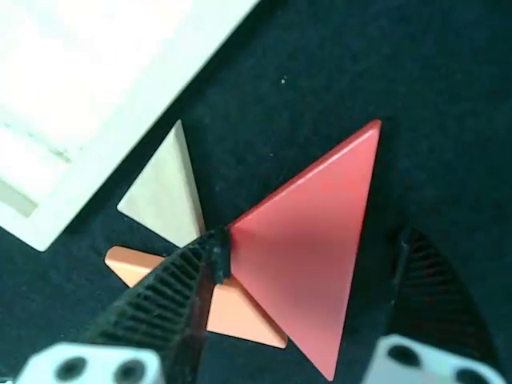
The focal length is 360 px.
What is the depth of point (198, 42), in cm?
8.7
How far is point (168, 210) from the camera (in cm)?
11.8
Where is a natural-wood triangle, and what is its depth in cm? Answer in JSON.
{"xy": [164, 193], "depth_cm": 11.5}
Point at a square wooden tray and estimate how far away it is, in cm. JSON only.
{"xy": [113, 153], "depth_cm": 10.6}
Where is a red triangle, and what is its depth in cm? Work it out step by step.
Pixel: (320, 217)
Edge pixels: (229, 226), (357, 251)
Span in pixels = √((357 − 229)² + (251 − 226)²) = 130 px
Actual span ≈ 4.1 cm
Distance from the camera = focal length × actual span ÷ span in pixels = 360 × 4.1 ÷ 130 = 11.4 cm
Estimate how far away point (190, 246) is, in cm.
11.2
